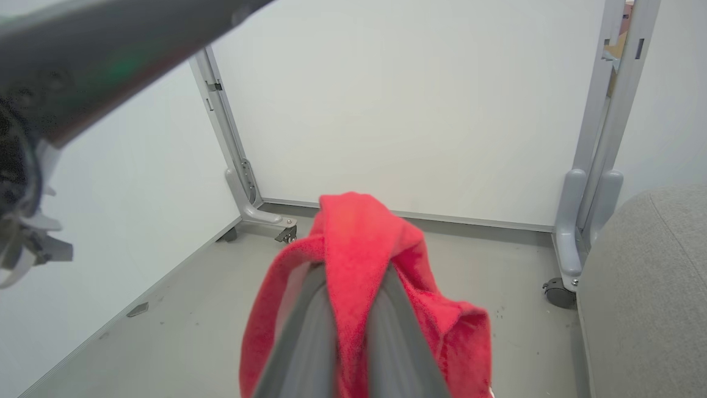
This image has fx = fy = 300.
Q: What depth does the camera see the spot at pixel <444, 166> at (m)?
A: Looks like 0.794 meters.
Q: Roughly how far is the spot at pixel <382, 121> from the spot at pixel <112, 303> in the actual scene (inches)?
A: Looks like 31.5 inches.
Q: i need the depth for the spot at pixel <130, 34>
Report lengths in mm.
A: Approximately 69 millimeters.
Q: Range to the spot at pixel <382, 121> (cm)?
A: 79.4 centimeters.
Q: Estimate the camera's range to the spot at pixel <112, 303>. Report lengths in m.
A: The camera is 0.671 meters from the spot at pixel <112, 303>.
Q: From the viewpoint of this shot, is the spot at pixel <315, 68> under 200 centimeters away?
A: Yes
